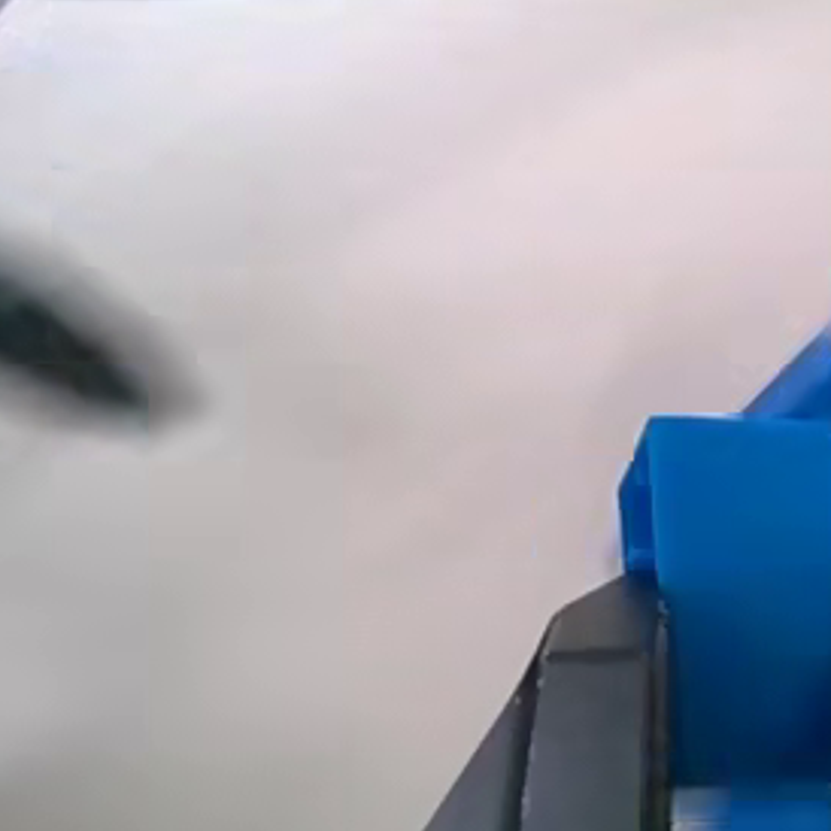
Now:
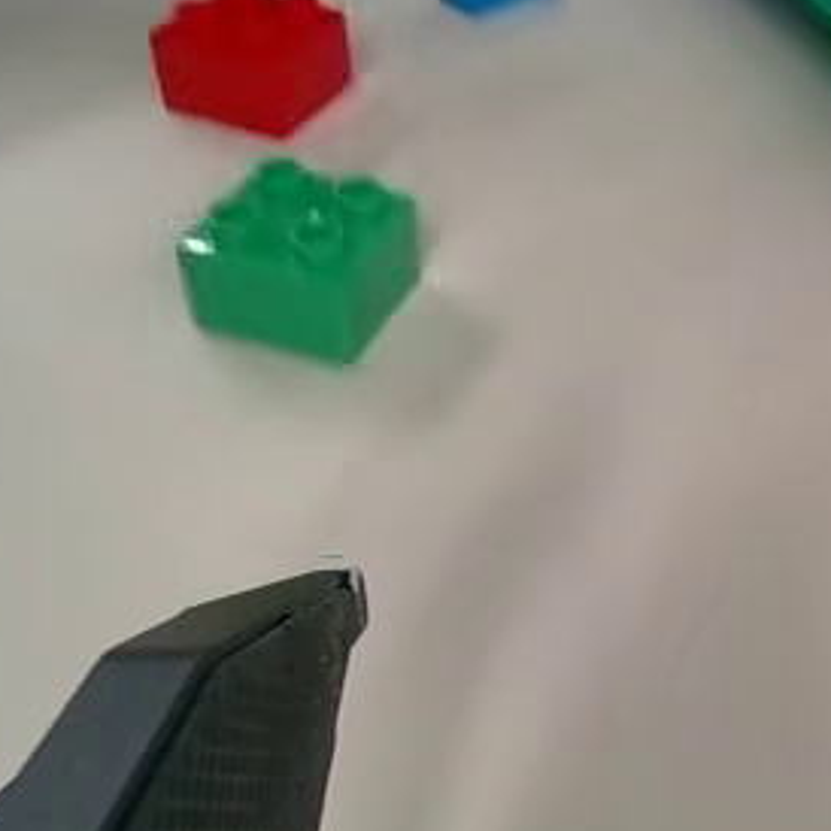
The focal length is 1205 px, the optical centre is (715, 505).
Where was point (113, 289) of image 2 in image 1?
out of view
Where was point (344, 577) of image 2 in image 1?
on the gripper
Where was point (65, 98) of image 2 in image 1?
out of view
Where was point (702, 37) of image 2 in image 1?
out of view
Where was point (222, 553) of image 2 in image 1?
out of view
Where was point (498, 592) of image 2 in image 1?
out of view
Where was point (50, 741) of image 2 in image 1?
on the gripper
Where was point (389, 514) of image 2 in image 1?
out of view
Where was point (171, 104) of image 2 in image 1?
out of view
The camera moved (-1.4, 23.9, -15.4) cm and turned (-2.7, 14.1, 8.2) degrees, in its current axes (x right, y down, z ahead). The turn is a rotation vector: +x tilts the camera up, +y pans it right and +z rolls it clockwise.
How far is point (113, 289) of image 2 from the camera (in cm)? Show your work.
In image 1: out of view, so can't triangulate
Depth by eye ≈ 22.9 cm
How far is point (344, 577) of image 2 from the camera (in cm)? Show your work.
In image 1: it moves with the camera, so can't triangulate
Depth by eye ≈ 10.0 cm
